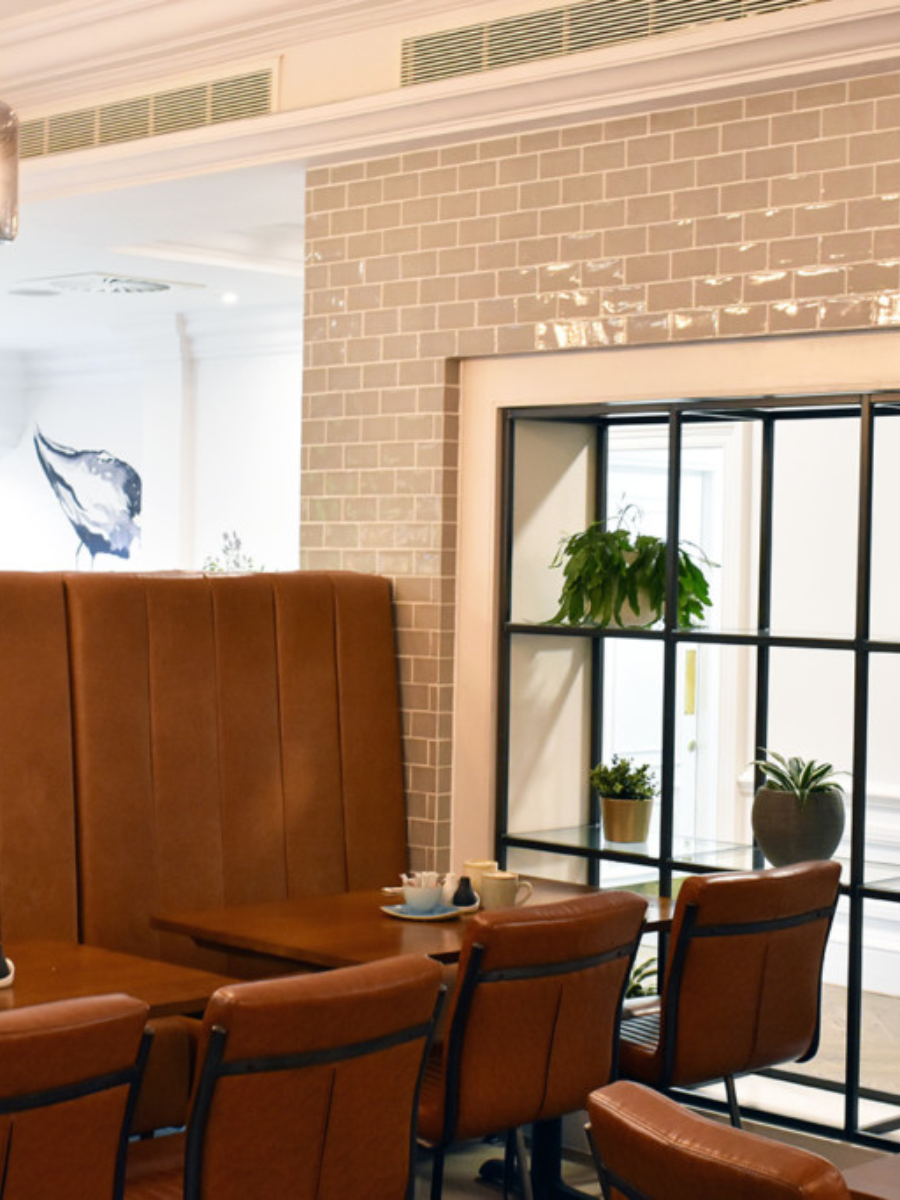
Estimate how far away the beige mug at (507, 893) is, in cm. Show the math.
Opposite edges: (477, 891), (533, 891)
True size ≈ 13.6 cm
Size in pixels = 533 − 477 = 56 px
Focal length ≈ 1810 px
Distance = focal length × true size ÷ size in pixels = 1810 × 13.6 ÷ 56 = 439.6 cm
